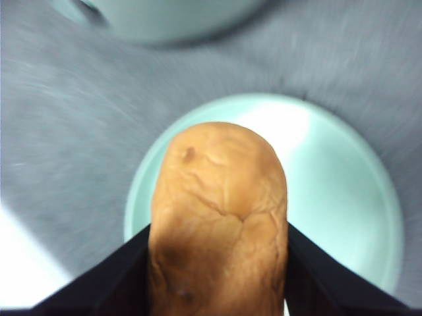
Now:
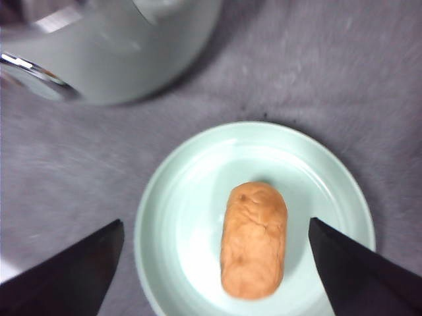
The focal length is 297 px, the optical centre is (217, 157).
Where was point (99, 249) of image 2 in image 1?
on the gripper
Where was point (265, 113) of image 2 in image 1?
[305, 91]
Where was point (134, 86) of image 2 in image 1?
[169, 23]
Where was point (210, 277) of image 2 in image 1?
hidden
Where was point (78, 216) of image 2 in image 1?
[72, 154]
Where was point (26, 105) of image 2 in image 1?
[40, 19]
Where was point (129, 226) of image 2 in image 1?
[126, 179]
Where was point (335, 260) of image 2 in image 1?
on the gripper
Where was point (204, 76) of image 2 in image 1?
[247, 34]
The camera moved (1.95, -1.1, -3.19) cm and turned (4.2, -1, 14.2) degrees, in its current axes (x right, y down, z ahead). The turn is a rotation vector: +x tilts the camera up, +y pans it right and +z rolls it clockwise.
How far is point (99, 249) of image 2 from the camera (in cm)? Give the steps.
In image 1: it moves with the camera, so can't triangulate
Depth: about 10.1 cm
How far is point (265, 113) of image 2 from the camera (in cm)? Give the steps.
In image 1: (305, 91)
Lens distortion: small
Corrected for the turn = (305, 91) rotated by (-4.2, 1, -14.2) degrees = (293, 93)
Parallax in x = 293 - 265 = 28 px
Pixels from centre = 293 - 217 = 76 px
Depth = (focal length * move right - pixels from centre * move ahead) / parallax = (297 * 1.95 - 76 * (-3.19)) / 28 = (579.15 - (-242.44)) / 28 = 821.59 / 28 = 29.3 cm
